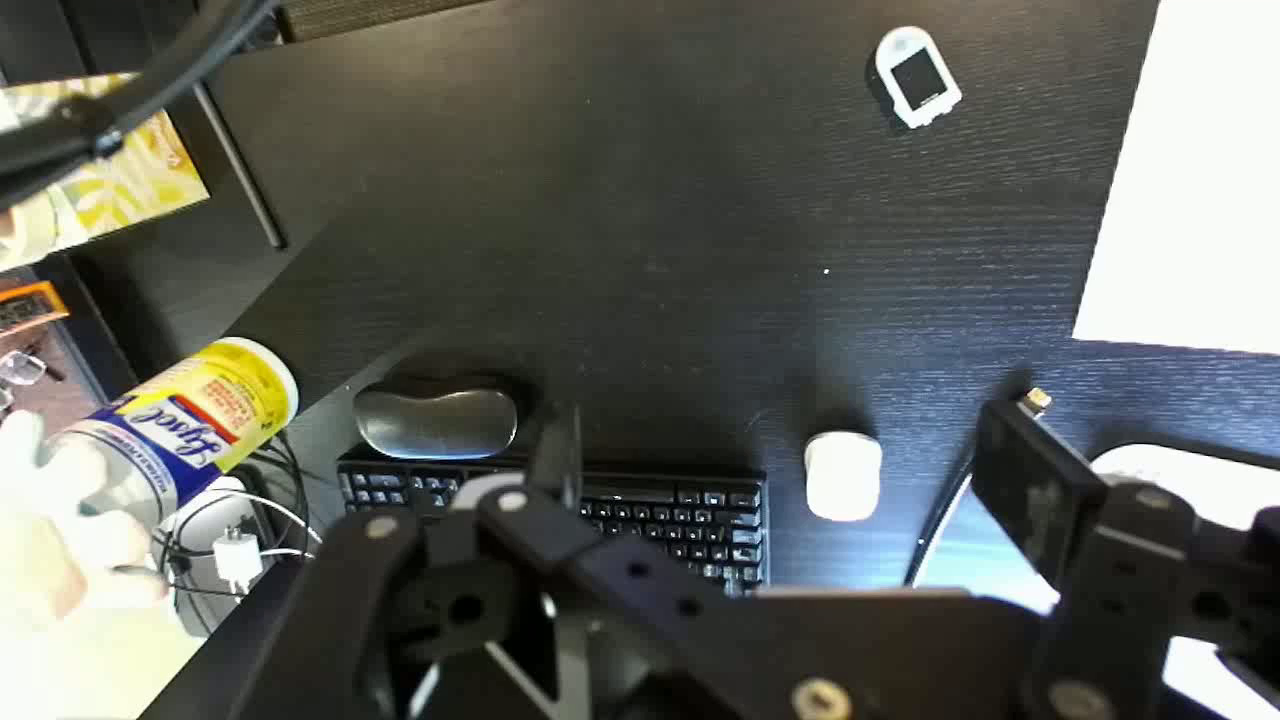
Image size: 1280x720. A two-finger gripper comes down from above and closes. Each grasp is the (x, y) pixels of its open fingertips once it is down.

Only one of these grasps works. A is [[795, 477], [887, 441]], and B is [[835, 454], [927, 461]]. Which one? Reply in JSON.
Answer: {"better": "A", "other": "finger_hits_object"}

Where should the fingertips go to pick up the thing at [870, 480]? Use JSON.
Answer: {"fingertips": [[794, 466], [890, 470]]}

